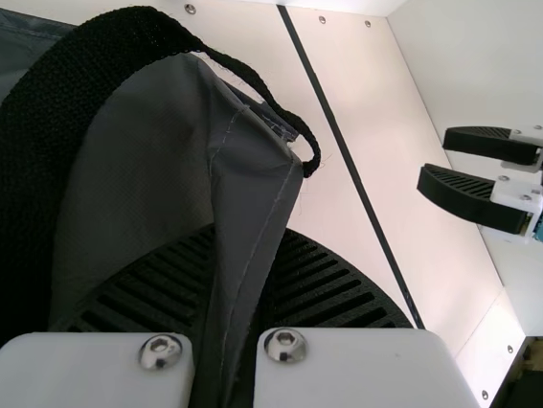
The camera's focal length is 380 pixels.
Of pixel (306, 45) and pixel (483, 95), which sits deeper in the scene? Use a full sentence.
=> Between pixel (306, 45) and pixel (483, 95), the one lying at greater depth is pixel (483, 95).
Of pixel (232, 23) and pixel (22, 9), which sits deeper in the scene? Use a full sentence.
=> Between pixel (232, 23) and pixel (22, 9), the one lying at greater depth is pixel (232, 23).
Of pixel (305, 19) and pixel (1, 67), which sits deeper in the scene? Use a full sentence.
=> Between pixel (305, 19) and pixel (1, 67), the one lying at greater depth is pixel (305, 19).
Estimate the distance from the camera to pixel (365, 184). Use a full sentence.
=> The distance from the camera to pixel (365, 184) comes out to 557 millimeters.
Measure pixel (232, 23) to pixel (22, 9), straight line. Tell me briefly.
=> As the crow flies, pixel (232, 23) to pixel (22, 9) is 236 millimeters.
